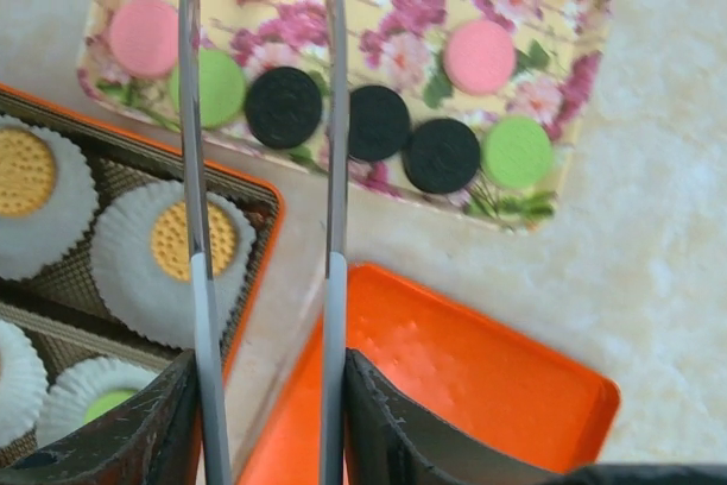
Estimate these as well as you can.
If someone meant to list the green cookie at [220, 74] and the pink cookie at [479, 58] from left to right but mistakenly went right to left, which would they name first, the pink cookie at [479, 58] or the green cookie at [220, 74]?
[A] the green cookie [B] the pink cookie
B
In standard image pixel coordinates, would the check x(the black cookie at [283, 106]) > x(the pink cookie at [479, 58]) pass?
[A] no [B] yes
A
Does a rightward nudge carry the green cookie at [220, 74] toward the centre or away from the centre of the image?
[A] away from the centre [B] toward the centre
B
